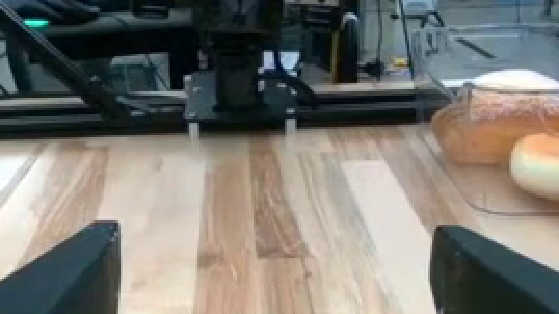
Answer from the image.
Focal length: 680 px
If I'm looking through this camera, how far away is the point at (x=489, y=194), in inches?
Estimated at 23.5 inches.

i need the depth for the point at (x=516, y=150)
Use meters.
The camera is 0.604 meters from the point at (x=516, y=150).

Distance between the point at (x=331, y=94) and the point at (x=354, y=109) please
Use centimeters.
About 5.8 centimeters apart.

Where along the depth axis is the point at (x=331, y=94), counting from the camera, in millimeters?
It's 827 millimeters away.

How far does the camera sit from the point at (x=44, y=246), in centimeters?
Approximately 51.1 centimeters.

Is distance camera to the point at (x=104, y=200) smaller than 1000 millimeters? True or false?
True.

